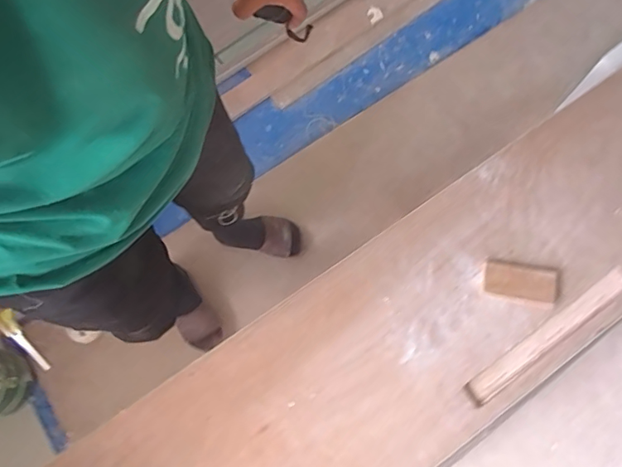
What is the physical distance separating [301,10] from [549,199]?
0.650m

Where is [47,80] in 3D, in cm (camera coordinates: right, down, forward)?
(-14.7, -8.6, 27.1)

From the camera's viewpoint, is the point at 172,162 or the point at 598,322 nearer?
the point at 172,162

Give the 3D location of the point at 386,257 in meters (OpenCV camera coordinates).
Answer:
(0.156, 0.049, 0.965)

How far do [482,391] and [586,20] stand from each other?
1.195 m

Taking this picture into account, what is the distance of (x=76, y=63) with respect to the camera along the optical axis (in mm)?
275

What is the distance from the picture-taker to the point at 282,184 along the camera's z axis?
1.322m

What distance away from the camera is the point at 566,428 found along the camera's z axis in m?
1.137

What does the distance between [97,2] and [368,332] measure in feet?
2.560

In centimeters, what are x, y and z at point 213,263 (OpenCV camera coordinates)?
(-25.7, 7.7, 128.2)

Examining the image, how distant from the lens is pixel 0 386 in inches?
44.79

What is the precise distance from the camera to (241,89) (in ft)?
4.782

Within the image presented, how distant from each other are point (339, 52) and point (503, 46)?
1.697 ft

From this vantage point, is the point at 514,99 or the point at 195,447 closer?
the point at 195,447

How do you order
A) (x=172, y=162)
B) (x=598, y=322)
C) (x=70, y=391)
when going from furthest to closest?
(x=70, y=391) > (x=598, y=322) > (x=172, y=162)

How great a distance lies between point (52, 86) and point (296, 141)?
1.134 metres

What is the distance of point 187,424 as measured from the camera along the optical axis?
89.6 cm

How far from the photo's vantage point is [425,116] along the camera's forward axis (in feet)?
4.502

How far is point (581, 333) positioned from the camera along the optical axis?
2.890 ft

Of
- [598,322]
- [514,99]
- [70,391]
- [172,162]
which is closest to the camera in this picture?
[172,162]

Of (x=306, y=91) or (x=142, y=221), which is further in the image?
(x=306, y=91)

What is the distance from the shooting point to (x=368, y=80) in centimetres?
143.5

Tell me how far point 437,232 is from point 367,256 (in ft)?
0.506
